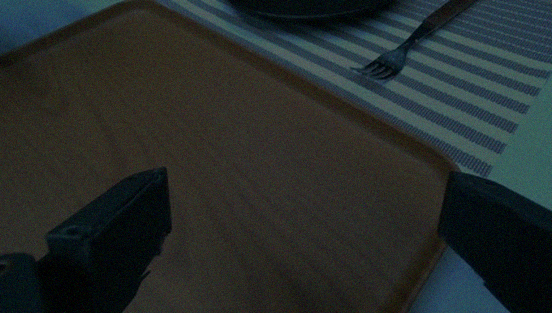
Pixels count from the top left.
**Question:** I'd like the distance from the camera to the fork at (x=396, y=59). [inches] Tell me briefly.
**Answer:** The depth is 9.2 inches.

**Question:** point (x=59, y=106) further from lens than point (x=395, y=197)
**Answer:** Yes.

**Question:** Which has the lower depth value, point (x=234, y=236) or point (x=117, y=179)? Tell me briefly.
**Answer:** I'd say point (x=234, y=236).

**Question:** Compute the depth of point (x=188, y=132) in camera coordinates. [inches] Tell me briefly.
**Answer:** The depth is 8.1 inches.

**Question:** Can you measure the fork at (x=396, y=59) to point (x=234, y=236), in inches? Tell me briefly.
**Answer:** Roughly 7.6 inches in a straight line.

